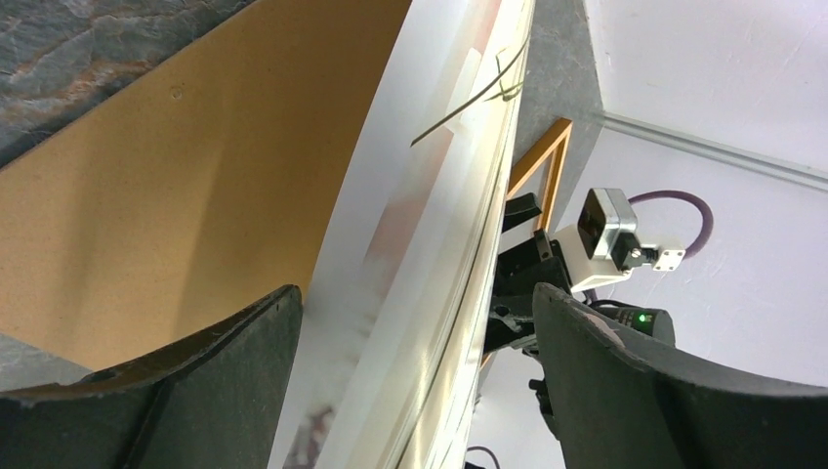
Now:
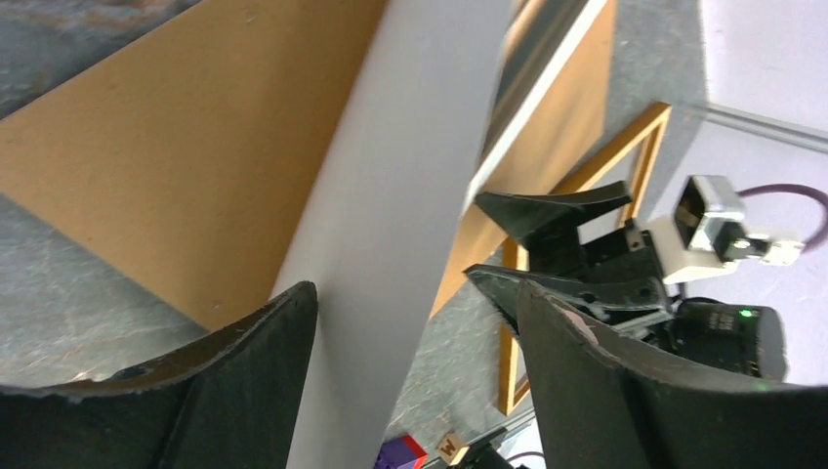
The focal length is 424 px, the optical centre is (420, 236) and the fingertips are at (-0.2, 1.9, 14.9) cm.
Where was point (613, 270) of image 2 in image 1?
[526, 280]
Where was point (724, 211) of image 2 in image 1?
[621, 223]
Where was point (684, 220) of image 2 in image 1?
[588, 230]
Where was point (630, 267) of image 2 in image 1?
[541, 277]
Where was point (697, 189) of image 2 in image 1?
[598, 201]
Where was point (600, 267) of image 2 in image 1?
[513, 278]
